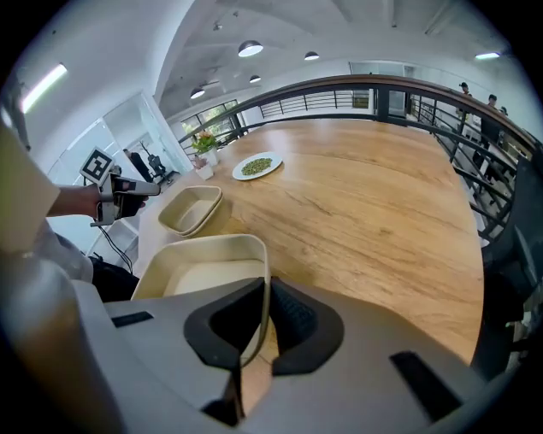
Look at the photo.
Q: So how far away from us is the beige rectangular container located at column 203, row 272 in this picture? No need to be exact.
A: About 0.16m.
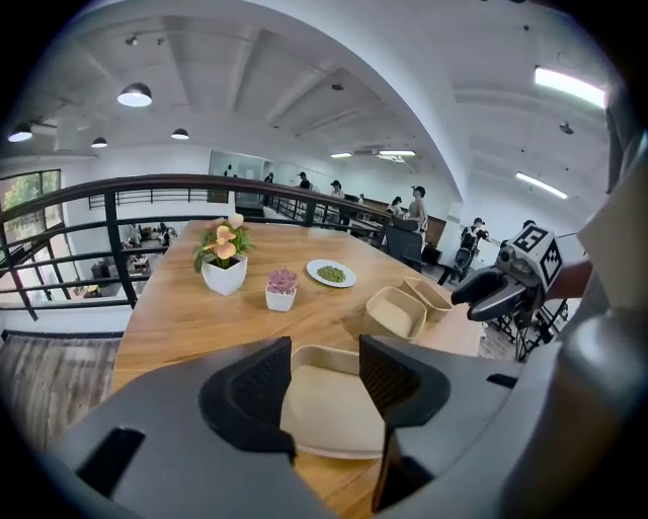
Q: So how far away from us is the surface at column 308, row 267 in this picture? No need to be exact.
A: About 0.45m.
